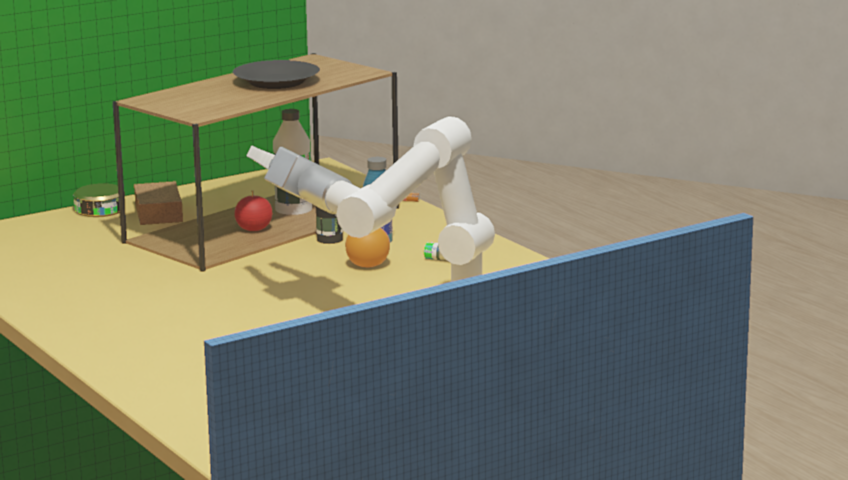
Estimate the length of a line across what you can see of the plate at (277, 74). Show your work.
Actual size: about 12.9 cm
Endpoints: (234, 74), (314, 74)
Apparent size = 314 - 234 = 80 px
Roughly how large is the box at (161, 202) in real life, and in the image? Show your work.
Actual size: about 7.5 cm
Endpoints: (135, 204), (181, 201)
Apparent size = sqrt((181 - 135)^2 + (204 - 201)^2) = 46 px
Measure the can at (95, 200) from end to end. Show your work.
Actual size: about 7.3 cm
Endpoints: (74, 200), (118, 200)
Apparent size = 118 - 74 = 44 px
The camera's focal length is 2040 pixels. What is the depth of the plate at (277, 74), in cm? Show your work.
Depth = focal length * actual size / apparent size = 2040 * 12.9 / 80 = 328.9 cm
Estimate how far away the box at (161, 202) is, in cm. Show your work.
Depth = focal length * actual size / apparent size = 2040 * 7.5 / 46 = 332.6 cm
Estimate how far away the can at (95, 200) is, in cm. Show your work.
Depth = focal length * actual size / apparent size = 2040 * 7.3 / 44 = 338.5 cm
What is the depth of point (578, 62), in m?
6.16
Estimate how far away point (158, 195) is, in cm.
338.5
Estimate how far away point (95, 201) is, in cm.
338.2
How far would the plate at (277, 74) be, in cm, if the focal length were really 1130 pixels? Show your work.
Depth = focal length * actual size / apparent size = 1130 * 12.9 / 80 = 182.2 cm
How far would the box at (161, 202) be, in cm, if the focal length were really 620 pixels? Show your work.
Depth = focal length * actual size / apparent size = 620 * 7.5 / 46 = 101.1 cm
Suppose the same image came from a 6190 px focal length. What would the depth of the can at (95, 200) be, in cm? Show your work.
Depth = focal length * actual size / apparent size = 6190 * 7.3 / 44 = 1027.0 cm
